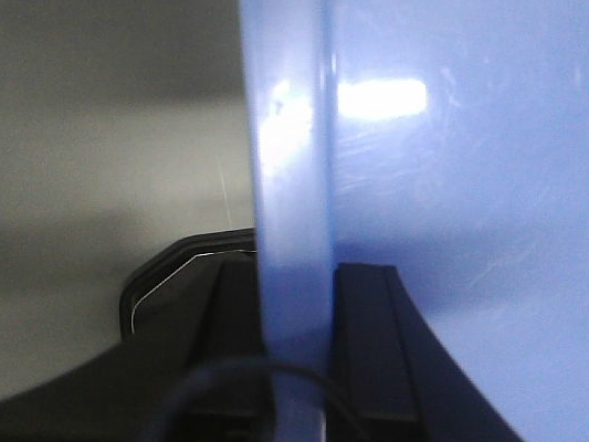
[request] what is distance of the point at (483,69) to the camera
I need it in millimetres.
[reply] 127 mm
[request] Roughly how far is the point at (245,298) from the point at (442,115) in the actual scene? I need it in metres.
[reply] 0.067 m
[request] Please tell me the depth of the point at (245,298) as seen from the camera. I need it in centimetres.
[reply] 9.8 cm
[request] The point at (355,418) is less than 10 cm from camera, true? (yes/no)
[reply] yes
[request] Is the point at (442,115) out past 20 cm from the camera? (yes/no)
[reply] no
